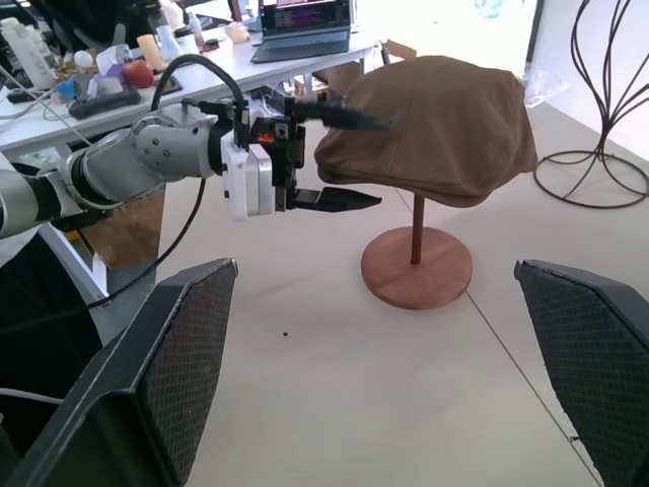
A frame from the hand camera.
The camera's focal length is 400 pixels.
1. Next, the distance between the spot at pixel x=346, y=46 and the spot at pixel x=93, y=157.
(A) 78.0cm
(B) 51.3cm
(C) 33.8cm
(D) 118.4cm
(D) 118.4cm
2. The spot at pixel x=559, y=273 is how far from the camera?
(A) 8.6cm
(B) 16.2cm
(A) 8.6cm
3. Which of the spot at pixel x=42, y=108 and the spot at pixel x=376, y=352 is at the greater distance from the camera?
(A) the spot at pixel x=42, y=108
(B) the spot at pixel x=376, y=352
(A) the spot at pixel x=42, y=108
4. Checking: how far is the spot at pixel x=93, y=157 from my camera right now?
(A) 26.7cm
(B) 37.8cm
(B) 37.8cm
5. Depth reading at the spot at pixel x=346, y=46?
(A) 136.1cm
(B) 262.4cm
(A) 136.1cm
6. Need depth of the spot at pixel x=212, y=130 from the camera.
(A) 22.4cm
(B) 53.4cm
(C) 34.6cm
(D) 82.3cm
(C) 34.6cm
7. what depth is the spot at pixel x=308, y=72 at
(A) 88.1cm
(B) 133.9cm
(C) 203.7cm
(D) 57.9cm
(B) 133.9cm
